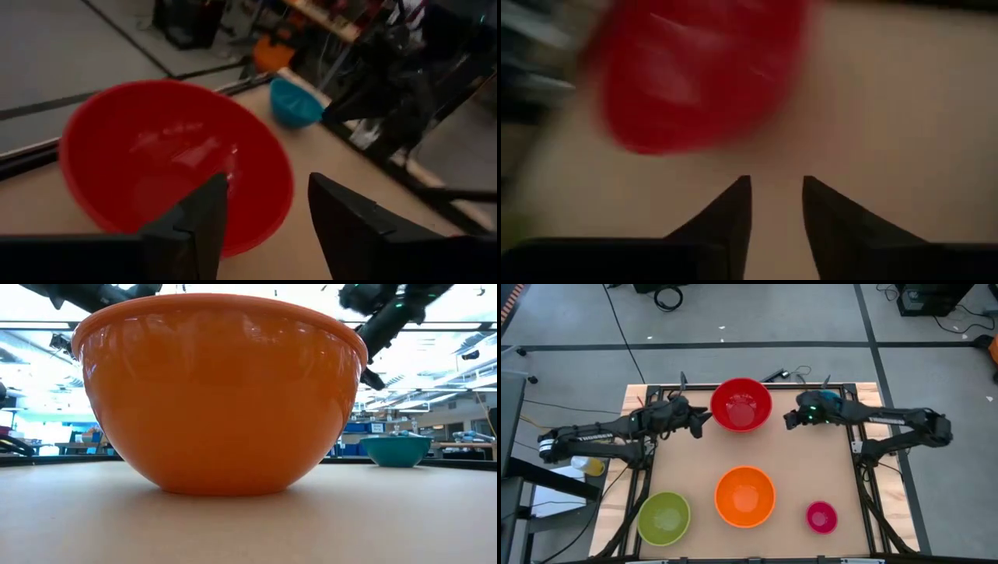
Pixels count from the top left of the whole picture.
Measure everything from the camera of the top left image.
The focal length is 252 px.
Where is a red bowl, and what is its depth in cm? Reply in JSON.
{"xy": [172, 157], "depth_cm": 36.1}
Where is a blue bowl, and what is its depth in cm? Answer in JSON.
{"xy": [295, 102], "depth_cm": 68.1}
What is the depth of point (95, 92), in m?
1.822
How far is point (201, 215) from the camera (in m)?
0.067
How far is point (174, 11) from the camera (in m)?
2.731
